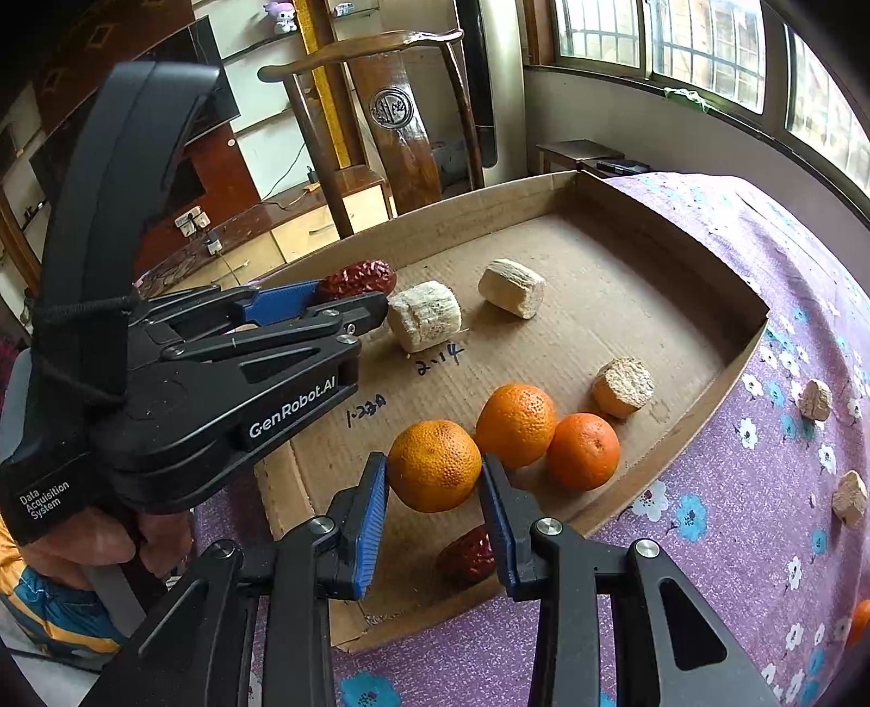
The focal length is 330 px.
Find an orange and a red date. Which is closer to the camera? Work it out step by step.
Orange: at (433, 462), depth ≈ 10.5 cm
Red date: at (367, 276), depth ≈ 16.0 cm
Comparison: 10.5 < 16.0
Closer: orange
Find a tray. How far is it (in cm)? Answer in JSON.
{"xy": [632, 285], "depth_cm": 19.6}
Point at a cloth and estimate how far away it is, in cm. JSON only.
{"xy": [476, 656], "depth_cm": 10.0}
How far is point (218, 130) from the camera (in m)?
1.12
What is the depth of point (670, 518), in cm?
11.8
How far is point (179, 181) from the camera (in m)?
1.20
